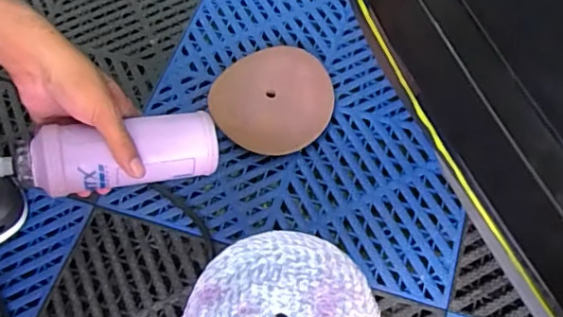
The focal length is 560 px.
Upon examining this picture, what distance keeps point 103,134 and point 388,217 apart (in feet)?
1.01

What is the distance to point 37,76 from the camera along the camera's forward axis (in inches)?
17.40

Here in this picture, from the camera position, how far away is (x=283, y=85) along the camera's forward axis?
2.173 feet

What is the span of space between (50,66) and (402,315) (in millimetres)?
393

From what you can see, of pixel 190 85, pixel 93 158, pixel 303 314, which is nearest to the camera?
pixel 303 314

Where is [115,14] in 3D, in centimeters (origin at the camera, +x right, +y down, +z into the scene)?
(-22.9, -20.0, 78.0)

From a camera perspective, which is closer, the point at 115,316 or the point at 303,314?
the point at 303,314

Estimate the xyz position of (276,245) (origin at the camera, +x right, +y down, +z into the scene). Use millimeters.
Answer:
(-3, 69, 444)

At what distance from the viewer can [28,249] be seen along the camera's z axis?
62.5cm

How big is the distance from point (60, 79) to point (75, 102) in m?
0.02

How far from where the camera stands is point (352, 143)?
65.1cm

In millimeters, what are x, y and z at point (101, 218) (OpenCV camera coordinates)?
(-201, 67, 636)

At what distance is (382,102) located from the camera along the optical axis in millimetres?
671

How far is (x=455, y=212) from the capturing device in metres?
0.60

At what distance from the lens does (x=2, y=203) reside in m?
0.61

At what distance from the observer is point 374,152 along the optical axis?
64.2 centimetres

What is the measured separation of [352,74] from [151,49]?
0.880 ft

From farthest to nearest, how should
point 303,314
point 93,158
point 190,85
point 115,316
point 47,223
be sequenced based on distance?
point 190,85 → point 47,223 → point 115,316 → point 93,158 → point 303,314

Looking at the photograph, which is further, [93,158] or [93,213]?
[93,213]

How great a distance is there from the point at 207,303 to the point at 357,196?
0.24 meters

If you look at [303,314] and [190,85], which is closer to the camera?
[303,314]

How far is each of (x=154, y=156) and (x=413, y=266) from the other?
28.5 cm

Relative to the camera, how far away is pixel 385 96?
2.206ft
